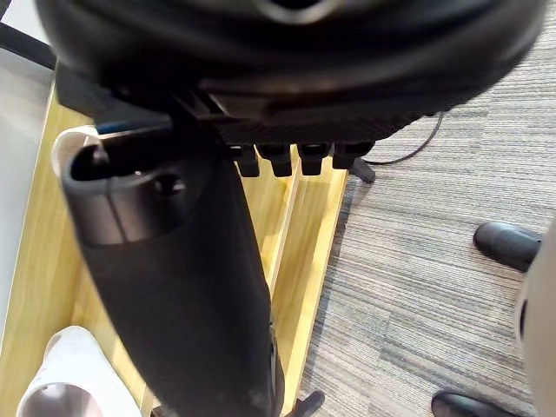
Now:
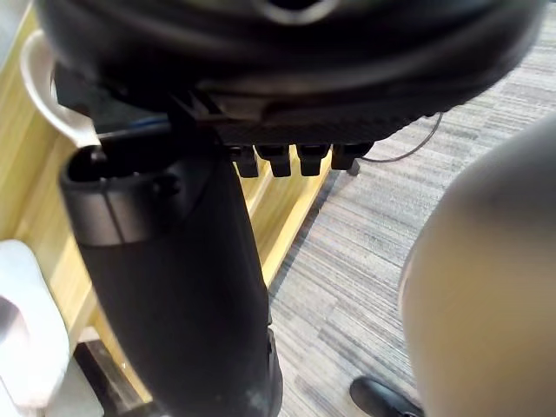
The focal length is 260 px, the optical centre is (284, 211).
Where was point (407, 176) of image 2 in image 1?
[427, 169]
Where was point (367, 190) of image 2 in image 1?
[388, 194]
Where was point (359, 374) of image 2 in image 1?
[436, 390]
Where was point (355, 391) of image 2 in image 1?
[438, 409]
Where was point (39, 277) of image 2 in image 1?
[100, 357]
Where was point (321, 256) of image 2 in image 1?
[361, 271]
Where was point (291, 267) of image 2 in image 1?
[332, 289]
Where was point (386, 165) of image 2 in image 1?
[401, 164]
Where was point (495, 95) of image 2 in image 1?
hidden
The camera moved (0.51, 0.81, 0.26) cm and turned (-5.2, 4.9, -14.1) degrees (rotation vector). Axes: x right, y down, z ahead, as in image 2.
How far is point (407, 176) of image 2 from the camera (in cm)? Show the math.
In image 1: (427, 169)
Lens distortion: small
Corrected for the turn = (427, 169) rotated by (5.2, -4.9, 14.1) degrees = (409, 180)
Disparity in y = 180 - 176 = 4 px, too small to triangulate
Depth: about 56.4 cm
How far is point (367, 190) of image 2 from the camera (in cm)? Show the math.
In image 1: (388, 194)
Lens distortion: small
Corrected for the turn = (388, 194) rotated by (5.2, -4.9, 14.1) degrees = (368, 194)
Disparity in y = 194 - 190 = 4 px, too small to triangulate
Depth: about 59.9 cm
